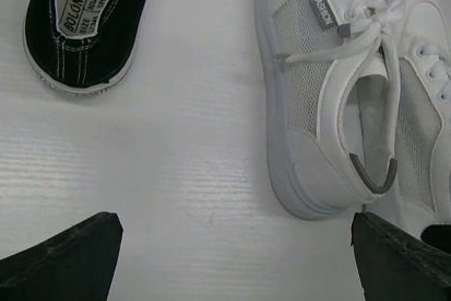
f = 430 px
Under 10 cm from my fingertips to the white sneaker at (325,16)? Answer: No.
